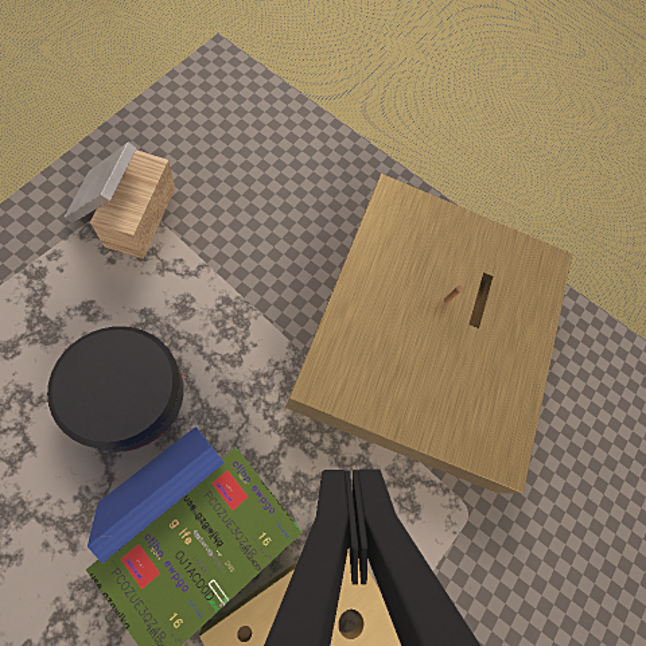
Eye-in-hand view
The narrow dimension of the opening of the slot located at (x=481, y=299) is 0.9 cm.
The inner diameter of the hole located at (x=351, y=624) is 1.7 cm.
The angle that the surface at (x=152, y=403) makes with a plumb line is 90°.
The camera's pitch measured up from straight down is 21°.
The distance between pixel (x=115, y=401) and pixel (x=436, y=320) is 23.9 cm.
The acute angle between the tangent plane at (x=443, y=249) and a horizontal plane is 0°.
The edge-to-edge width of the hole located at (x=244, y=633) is 0.9 cm.
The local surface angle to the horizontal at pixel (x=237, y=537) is 0°.
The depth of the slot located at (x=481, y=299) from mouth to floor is 1.4 cm.
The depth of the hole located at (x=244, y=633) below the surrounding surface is 1.0 cm.
